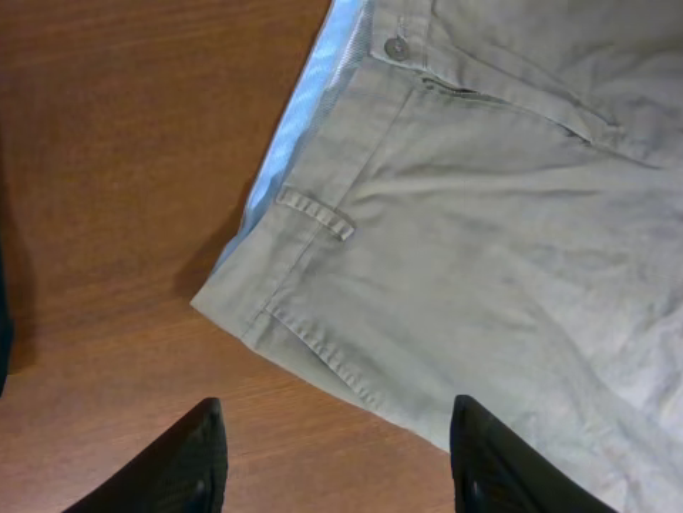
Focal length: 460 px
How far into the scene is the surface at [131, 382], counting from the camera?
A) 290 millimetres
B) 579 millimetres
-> A
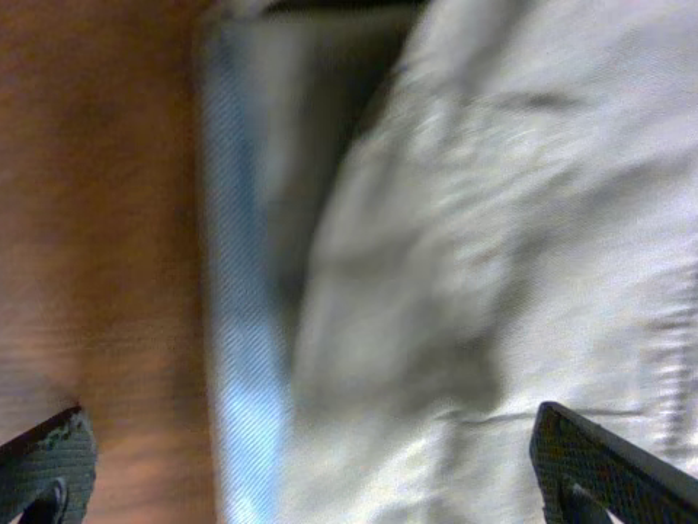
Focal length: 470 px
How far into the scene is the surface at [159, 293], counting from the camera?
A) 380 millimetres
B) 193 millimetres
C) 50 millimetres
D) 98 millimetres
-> D
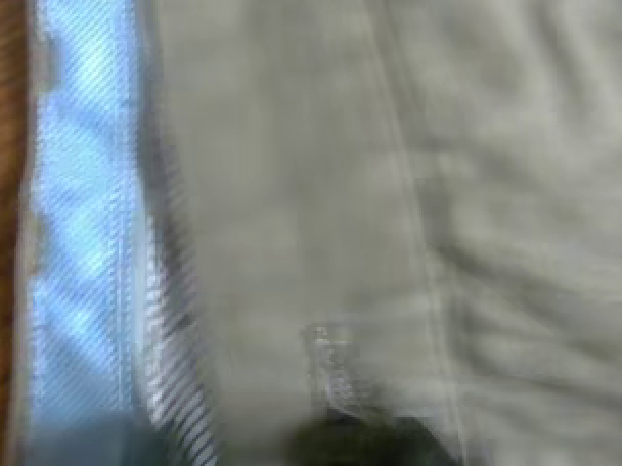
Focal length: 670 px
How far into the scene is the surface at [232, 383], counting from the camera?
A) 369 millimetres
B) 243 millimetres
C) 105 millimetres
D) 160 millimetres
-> C
